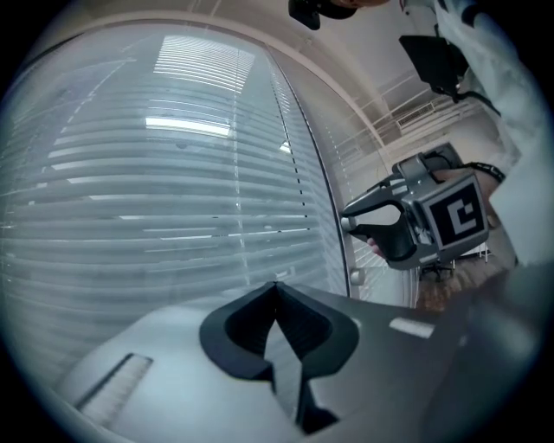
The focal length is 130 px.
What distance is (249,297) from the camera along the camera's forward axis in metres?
0.080

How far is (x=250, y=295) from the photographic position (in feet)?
0.271

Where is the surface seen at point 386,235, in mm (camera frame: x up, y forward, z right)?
(-19, 142, 145)

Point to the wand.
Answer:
[298,164]

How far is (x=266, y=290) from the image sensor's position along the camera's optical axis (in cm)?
9.2

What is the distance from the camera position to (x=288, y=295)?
8.4cm

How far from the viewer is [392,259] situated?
0.128 meters

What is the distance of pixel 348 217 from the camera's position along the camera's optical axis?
0.670ft

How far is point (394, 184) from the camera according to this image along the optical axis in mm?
135

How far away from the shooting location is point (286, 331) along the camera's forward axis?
88 millimetres
